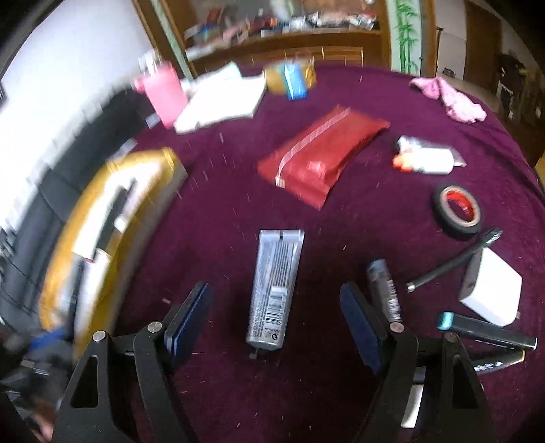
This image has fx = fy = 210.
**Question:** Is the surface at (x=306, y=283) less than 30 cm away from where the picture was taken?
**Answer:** Yes.

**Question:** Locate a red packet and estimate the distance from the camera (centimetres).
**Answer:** (x=317, y=153), 20 cm

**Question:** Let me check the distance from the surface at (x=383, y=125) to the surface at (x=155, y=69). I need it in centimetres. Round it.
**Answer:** About 44 cm.

